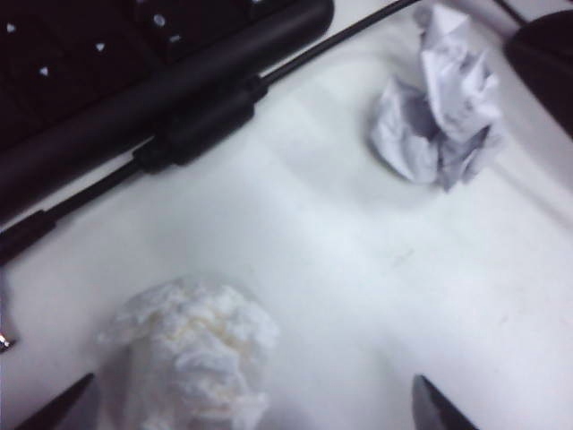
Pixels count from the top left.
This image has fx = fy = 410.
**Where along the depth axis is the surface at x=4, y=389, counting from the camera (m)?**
0.114

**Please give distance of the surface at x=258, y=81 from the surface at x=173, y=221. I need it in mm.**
61

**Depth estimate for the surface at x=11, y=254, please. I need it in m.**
0.117

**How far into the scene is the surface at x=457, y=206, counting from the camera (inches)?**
6.3

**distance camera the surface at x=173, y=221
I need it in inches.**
5.5

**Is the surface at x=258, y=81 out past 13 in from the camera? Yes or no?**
No

